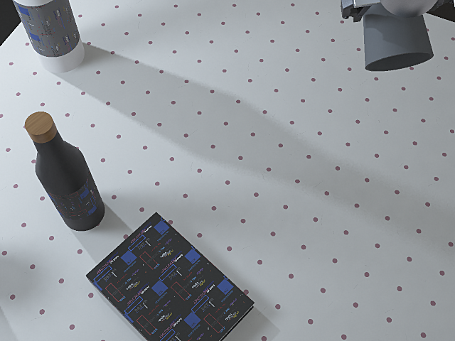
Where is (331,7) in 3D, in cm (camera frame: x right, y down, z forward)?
(18.3, -28.7, 101.3)

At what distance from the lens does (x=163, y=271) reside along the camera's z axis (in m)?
0.758

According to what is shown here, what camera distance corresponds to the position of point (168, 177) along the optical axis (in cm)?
84.9

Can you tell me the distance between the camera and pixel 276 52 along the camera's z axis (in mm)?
964

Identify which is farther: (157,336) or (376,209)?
(376,209)

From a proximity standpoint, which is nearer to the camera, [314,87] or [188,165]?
[188,165]

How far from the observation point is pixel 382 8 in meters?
0.635

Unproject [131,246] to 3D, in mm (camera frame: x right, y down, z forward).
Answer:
(-130, 102, 774)

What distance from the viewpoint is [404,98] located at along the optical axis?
921 mm

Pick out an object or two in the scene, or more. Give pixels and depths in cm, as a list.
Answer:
- book (169, 287): 74.8 cm

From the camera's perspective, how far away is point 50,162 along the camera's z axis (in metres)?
0.660

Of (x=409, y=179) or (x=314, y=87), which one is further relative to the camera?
(x=314, y=87)

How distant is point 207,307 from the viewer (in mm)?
736

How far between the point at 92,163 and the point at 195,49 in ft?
0.870

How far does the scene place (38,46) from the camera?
887mm

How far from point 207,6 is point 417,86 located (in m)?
0.384

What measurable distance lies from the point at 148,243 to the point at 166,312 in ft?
0.320

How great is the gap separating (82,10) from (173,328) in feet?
1.919
